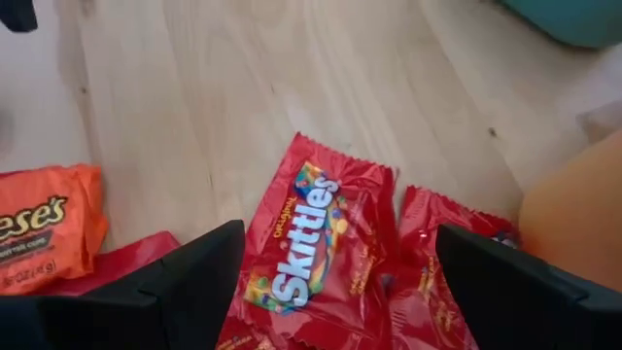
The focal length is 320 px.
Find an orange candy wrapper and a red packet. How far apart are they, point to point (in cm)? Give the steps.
Orange candy wrapper: pixel (52, 219), depth ~ 12.8 cm
Red packet: pixel (323, 236), depth ~ 12.9 cm
Gap across the image ~ 11.1 cm
Depth gap = 12.9 - 12.8 = 0.1 cm
Straight-line distance = sqrt(gap across the image**2 + depth gap**2) = sqrt(11.1**2 + 0.1**2) = 11.1 cm
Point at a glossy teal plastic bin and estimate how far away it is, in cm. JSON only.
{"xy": [581, 22], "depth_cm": 15.5}
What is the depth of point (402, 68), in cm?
17.0
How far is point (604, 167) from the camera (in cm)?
9.3
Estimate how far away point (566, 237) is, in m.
0.107
